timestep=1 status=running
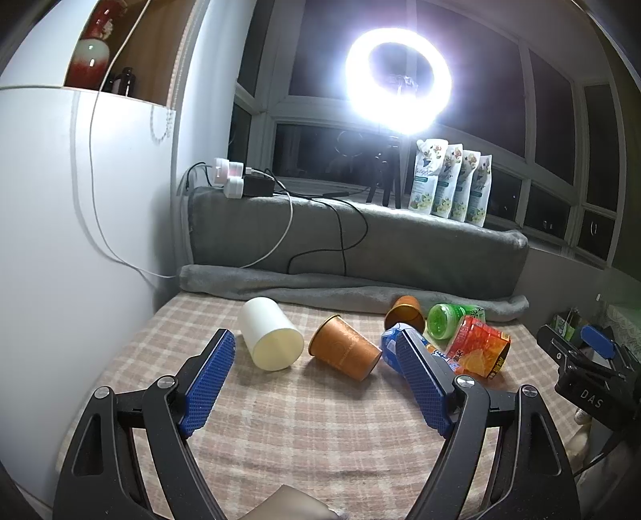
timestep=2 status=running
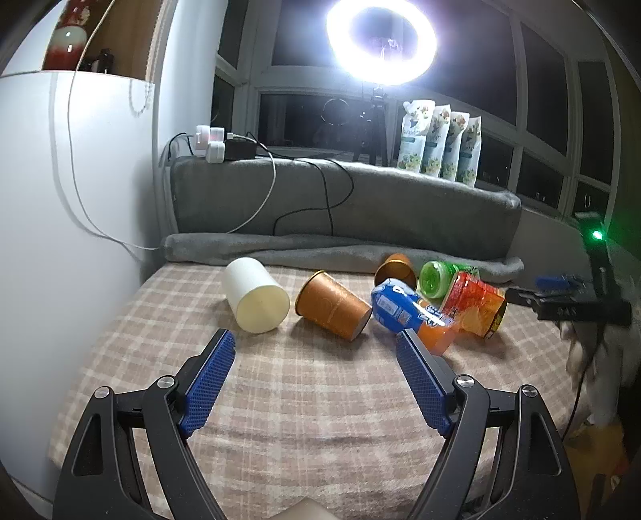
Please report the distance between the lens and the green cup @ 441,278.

376 millimetres

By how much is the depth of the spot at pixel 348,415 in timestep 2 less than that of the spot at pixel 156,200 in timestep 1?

206 millimetres

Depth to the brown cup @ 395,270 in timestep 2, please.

392 millimetres

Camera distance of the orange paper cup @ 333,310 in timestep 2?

298 millimetres

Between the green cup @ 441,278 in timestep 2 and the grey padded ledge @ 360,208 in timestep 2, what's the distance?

204 millimetres

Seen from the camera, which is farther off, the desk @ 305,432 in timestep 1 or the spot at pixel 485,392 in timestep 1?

the desk @ 305,432 in timestep 1

